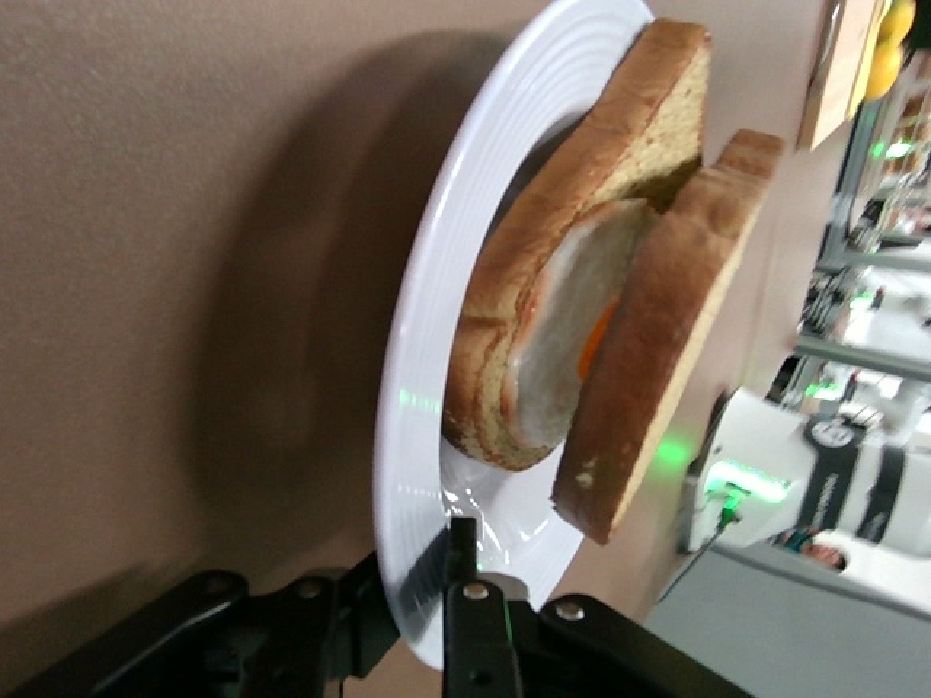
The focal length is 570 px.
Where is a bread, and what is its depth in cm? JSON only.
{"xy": [680, 275], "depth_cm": 13.5}
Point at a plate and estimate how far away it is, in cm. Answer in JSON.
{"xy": [550, 73], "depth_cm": 13.1}
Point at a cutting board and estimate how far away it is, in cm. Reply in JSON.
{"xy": [845, 28], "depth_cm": 63.1}
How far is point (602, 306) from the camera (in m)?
0.163
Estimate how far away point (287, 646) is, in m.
0.094
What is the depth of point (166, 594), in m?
0.108
